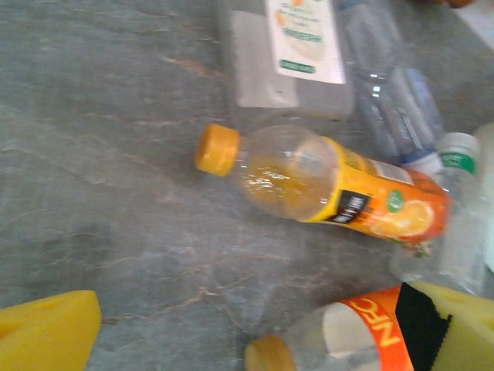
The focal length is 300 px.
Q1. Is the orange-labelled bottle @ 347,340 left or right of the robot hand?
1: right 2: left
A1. 1: right

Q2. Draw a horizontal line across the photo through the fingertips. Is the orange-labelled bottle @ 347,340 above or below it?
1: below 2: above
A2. 1: below

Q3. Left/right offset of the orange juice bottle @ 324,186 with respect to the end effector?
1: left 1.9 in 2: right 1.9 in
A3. 2: right 1.9 in

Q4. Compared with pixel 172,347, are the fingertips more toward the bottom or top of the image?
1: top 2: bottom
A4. 1: top

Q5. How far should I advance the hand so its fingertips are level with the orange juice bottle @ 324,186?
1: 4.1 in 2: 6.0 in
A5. 1: 4.1 in

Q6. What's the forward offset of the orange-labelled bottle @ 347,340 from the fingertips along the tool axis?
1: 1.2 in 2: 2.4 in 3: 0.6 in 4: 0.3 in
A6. 2: 2.4 in

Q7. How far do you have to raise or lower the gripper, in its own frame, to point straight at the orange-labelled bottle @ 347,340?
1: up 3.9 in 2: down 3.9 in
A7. 2: down 3.9 in

